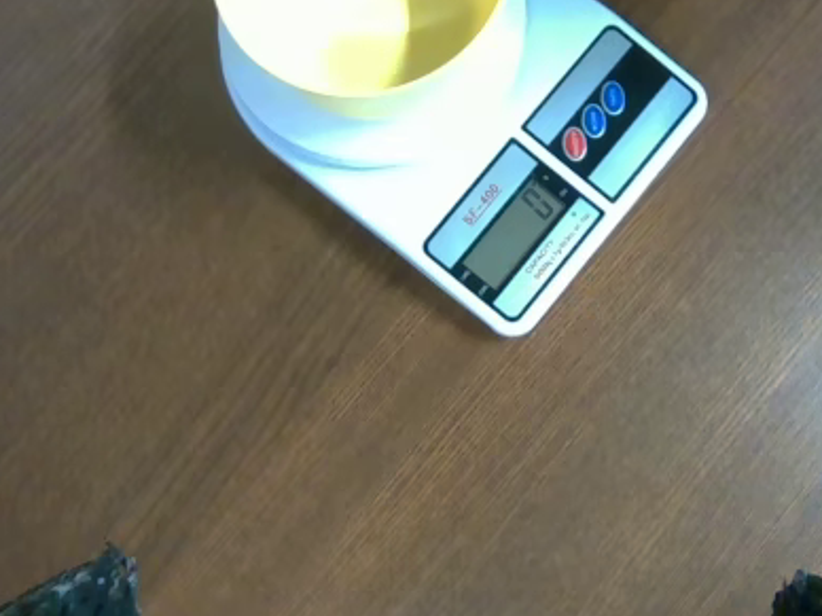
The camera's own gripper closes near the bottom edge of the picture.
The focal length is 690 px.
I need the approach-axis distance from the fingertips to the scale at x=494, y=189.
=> Along where the gripper points, the separation between its tips and the scale is 24.8 centimetres.
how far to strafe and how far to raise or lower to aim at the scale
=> Pointing the fingers straight at the scale calls for a shift of 1.4 centimetres to the right and 0.5 centimetres up.
